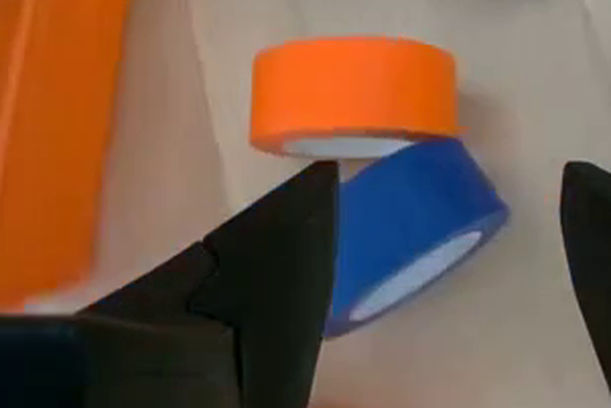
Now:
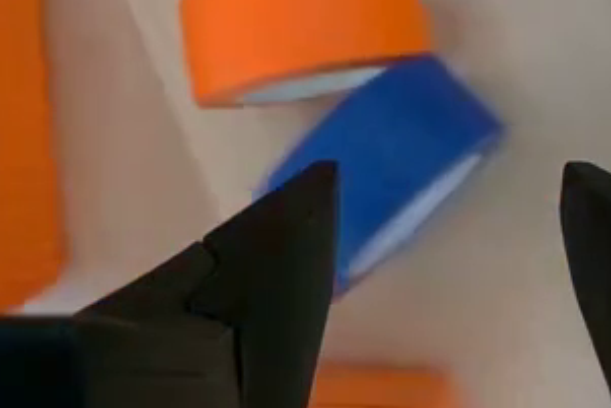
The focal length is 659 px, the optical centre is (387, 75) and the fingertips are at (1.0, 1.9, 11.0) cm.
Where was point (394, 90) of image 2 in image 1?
[419, 162]
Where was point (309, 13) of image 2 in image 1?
[363, 85]
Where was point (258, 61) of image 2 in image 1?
[310, 119]
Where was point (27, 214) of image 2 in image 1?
[68, 218]
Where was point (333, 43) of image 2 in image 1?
[376, 114]
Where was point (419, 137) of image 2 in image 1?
[432, 205]
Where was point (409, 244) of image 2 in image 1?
[406, 304]
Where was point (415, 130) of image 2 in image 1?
[430, 199]
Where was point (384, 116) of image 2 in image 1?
[406, 183]
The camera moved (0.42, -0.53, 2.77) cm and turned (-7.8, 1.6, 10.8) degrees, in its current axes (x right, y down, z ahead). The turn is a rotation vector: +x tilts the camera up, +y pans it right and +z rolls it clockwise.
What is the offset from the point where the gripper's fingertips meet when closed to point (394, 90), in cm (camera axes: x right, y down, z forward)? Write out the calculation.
Same point in image 1: (419, 162)
Lens distortion: small
Corrected for the turn = (419, 162) rotated by (7.8, -1.6, -10.8) degrees = (408, 67)
Disparity in y = 67 - 90 = -23 px
Pixels from centre = 67 - 75 = -8 px
Depth = (focal length * move down - pixels from centre * move ahead) / disparity = (659 * (-0.53) - (-8) * 2.77) / (-23) = (-349.27 - (-22.16)) / (-23) = -327.11 / (-23) = 14.2 cm
Right of the camera = (x - centre x) * depth / focal length = (394 - 387) * 14.2 / 659 = 0.2 cm
Down from the camera = (y - centre y) * depth / focal length = (90 - 75) * 14.2 / 659 = 0.3 cm
Offset = (right, down, depth) - fingertips = (0.2, 0.3, 14.2) - (1.0, 1.9, 11.0) = (-0.8, -1.6, 3.2) cm
Between the fingers? no
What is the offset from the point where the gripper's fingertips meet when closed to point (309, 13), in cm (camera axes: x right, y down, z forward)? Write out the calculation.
Same point in image 1: (363, 85)
Lens distortion: small
Corrected for the turn = (363, 85) rotated by (7.8, -1.6, -10.8) degrees = (338, 1)
Disparity in x = 338 - 309 = 29 px
Pixels from centre = 338 - 387 = -49 px
Depth = (focal length * move right - pixels from centre * move ahead) / disparity = (659 * 0.42 - (-49) * 2.77) / 29 = (276.78 - (-135.73)) / 29 = 412.51 / 29 = 14.2 cm
Right of the camera = (x - centre x) * depth / focal length = (309 - 387) * 14.2 / 659 = -1.7 cm
Down from the camera = (y - centre y) * depth / focal length = (13 - 75) * 14.2 / 659 = -1.3 cm
Offset = (right, down, depth) - fingertips = (-1.7, -1.3, 14.2) - (1.0, 1.9, 11.0) = (-2.7, -3.2, 3.2) cm
Between the fingers? no
